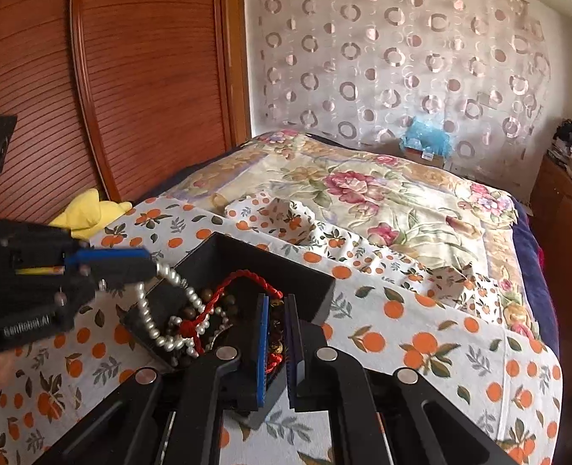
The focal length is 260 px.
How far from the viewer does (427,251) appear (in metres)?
0.692

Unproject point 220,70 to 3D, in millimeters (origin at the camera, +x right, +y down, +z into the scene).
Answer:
(-303, -779, 1038)

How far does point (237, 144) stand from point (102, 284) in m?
1.335

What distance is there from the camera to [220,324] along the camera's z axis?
0.208m

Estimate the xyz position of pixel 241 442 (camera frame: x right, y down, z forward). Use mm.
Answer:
(-31, 156, 144)

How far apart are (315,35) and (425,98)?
36.16 inches

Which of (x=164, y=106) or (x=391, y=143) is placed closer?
(x=164, y=106)

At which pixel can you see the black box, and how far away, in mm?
(322, 288), 202 mm

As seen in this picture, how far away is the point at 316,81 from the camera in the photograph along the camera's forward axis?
1750 mm

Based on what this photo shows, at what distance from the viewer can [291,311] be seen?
0.342 ft

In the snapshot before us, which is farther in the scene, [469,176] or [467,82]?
[469,176]

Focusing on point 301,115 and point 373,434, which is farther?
point 301,115

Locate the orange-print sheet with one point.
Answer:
(424, 342)

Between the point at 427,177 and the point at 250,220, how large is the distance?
84.9 centimetres

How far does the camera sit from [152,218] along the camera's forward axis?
36.8cm

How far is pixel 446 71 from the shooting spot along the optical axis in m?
1.254

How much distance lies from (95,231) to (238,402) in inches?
25.91

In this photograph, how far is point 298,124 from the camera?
2.042 metres

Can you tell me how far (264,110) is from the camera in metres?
2.090
